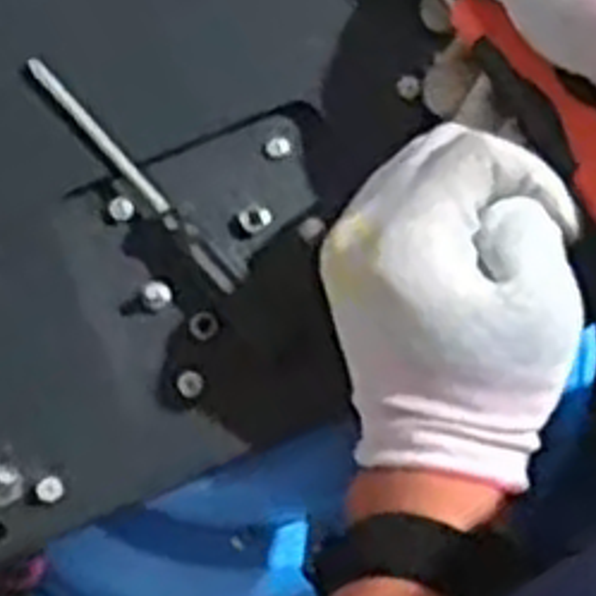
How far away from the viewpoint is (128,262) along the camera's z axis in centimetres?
55.3

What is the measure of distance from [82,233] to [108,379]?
5.3cm

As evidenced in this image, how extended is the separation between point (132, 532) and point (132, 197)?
14.8 centimetres

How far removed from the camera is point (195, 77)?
1.837 feet

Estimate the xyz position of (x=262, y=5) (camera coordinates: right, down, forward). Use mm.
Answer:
(-14, -109, 565)

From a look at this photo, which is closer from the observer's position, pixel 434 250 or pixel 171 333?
pixel 434 250

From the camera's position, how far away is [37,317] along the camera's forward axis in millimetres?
547

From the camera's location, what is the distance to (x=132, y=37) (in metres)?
0.562

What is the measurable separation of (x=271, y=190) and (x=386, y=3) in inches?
3.23

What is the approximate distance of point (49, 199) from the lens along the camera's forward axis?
0.552m

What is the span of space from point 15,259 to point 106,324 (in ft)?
0.132

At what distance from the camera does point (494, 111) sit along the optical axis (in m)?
0.525

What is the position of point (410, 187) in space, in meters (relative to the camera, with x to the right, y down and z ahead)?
(0.036, -0.035, 0.480)

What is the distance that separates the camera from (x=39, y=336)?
54.7 centimetres

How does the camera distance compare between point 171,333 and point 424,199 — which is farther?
point 171,333

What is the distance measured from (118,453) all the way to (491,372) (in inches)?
5.65

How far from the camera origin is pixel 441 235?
1.547ft

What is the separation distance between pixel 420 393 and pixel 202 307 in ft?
0.335

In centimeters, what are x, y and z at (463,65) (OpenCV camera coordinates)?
(5.9, -8.3, 53.8)

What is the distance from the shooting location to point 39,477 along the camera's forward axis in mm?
539
